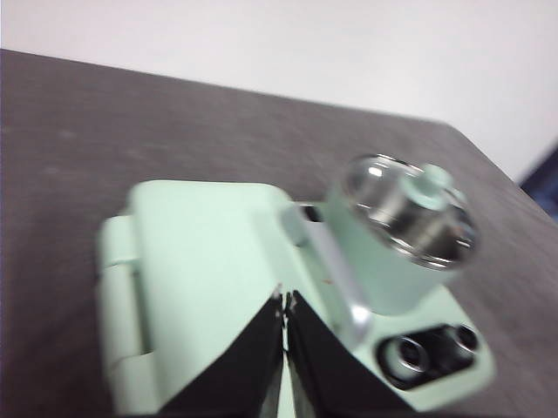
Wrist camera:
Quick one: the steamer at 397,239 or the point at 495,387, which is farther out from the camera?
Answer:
the point at 495,387
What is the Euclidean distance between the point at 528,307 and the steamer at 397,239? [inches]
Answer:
roughly 15.9in
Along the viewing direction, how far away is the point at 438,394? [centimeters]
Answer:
roughly 36.2cm
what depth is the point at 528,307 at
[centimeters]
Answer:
roughly 61.9cm
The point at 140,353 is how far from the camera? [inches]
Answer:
roughly 10.5in
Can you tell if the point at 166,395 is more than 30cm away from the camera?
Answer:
no
